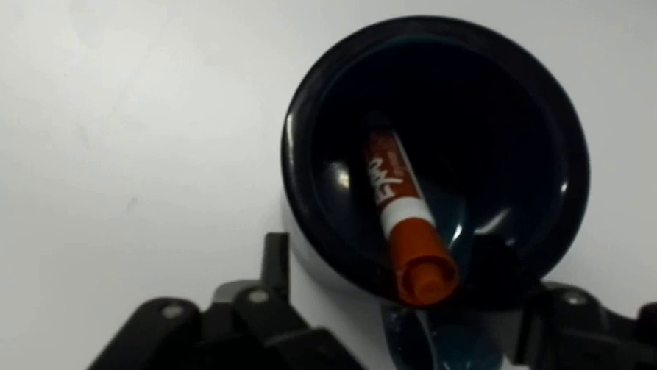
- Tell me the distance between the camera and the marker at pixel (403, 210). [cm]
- Depth: 18.2 cm.
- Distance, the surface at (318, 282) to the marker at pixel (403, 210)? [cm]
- About 9.7 cm.
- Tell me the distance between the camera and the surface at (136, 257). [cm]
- 25.6 cm from the camera.
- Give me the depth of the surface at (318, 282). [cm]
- Roughly 26.6 cm from the viewpoint.
